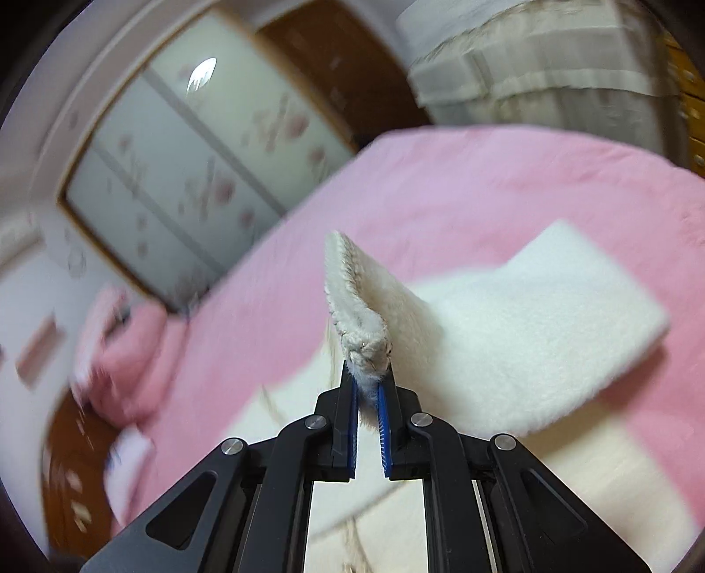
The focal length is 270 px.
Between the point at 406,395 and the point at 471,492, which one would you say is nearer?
the point at 471,492

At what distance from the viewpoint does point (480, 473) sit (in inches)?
2.37

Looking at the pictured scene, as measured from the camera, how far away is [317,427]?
75mm

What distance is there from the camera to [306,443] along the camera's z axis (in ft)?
0.23

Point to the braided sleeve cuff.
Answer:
(353, 299)

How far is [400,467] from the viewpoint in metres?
0.07

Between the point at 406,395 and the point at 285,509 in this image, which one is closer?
the point at 285,509

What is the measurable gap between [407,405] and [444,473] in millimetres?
35

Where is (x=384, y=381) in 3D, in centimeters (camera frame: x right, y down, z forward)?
(1.0, 3.4, 10.0)

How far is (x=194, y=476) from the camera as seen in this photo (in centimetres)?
5.1

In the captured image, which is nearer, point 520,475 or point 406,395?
point 520,475

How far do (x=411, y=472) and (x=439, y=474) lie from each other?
1.3 cm

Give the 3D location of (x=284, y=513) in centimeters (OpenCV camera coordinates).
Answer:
(-1.6, 4.9, 4.3)

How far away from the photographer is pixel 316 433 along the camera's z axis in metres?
0.07

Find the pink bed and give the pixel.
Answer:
[441,185]

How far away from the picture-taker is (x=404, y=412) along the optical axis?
0.08 metres

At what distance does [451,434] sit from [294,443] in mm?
46

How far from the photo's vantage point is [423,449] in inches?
2.70
